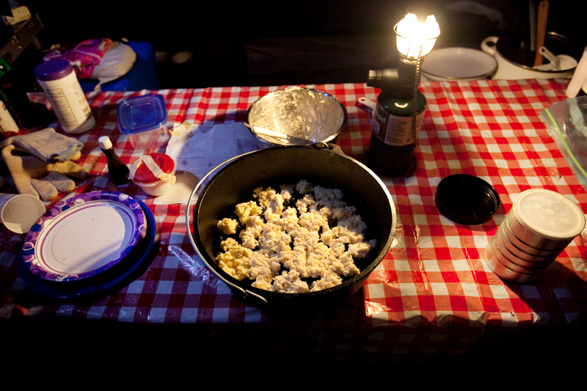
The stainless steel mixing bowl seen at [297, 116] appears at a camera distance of 864 millimeters.
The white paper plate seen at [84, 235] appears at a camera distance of 648 millimeters.
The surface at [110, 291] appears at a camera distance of 610 millimeters.
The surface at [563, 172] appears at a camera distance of 778 millimeters.
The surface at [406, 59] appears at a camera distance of 628 millimeters.
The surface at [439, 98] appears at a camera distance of 959 millimeters.
